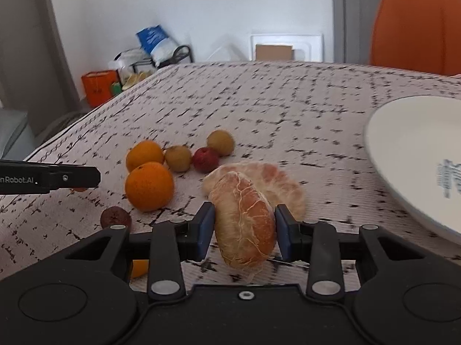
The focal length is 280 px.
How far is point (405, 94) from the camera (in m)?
0.332
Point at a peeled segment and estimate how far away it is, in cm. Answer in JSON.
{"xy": [245, 221], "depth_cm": 12.0}
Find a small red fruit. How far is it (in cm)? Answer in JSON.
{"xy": [204, 160], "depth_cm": 25.1}
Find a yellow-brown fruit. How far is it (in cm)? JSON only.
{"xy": [221, 140], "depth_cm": 26.5}
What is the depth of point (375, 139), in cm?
21.1
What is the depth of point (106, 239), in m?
0.079
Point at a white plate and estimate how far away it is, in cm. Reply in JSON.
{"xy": [455, 163], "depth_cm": 21.0}
